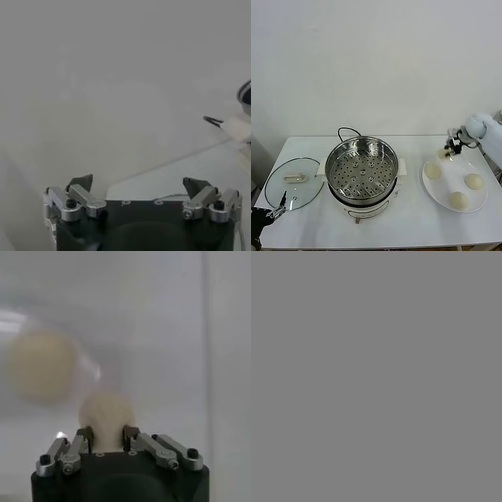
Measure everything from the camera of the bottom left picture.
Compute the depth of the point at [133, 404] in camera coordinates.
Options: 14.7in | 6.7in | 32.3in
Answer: 14.7in
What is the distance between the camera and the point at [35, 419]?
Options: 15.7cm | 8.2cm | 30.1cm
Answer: 30.1cm
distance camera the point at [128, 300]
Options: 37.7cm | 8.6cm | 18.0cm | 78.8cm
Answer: 37.7cm
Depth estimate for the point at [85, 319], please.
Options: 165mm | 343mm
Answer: 343mm
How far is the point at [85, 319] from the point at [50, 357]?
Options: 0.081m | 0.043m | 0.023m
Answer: 0.081m
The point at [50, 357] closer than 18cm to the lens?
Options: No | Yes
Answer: No
